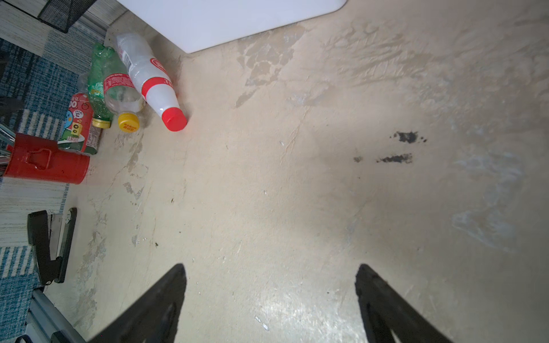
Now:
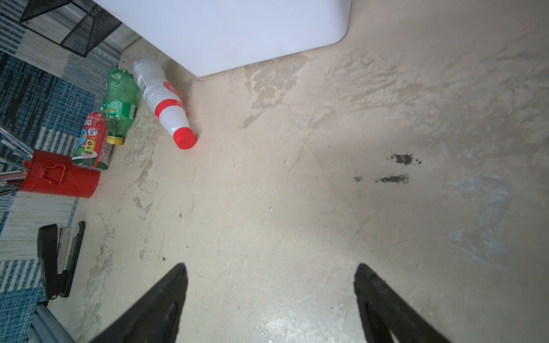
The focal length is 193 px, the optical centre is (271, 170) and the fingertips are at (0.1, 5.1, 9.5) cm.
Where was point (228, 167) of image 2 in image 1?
[221, 149]
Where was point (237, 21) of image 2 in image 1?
out of view
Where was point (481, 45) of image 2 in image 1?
[499, 7]
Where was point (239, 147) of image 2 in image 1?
[232, 128]
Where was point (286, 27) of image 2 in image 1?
out of view
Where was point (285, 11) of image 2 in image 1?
out of view
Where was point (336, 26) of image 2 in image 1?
out of view
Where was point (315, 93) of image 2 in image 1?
[313, 68]
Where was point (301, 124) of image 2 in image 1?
[297, 101]
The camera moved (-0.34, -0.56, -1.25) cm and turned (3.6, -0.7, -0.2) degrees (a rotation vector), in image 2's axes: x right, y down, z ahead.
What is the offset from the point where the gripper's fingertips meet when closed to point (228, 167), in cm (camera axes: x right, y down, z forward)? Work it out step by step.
In image 1: (221, 149)
Lens distortion: small
Without the rotation = (221, 149) rotated by (-3.6, 0.7, 0.2) degrees = (224, 161)
Disparity in y = 161 - 167 = -6 px, too small to triangulate
Estimated depth: about 26.9 cm
Right of the camera = (x - centre x) * depth / focal length = (228 - 271) * 26.9 / 193 = -6.0 cm
Down from the camera = (y - centre y) * depth / focal length = (167 - 170) * 26.9 / 193 = -0.4 cm
Offset = (right, down, depth) - fingertips = (-6.0, -0.4, 26.9) - (0.1, 5.1, 9.5) = (-6.1, -5.5, 17.4) cm
Would closing now pinch that exact spot? no
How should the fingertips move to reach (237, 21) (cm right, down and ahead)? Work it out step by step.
In image 1: out of view, so can't triangulate
Estimated depth: about 21.7 cm
Right of the camera: about -3.8 cm
Down from the camera: about -15.6 cm
Offset = (right, down, depth) - fingertips = (-3.8, -15.6, 21.7) - (0.1, 5.1, 9.5) = (-3.9, -20.7, 12.2) cm
Would closing now pinch that exact spot? no
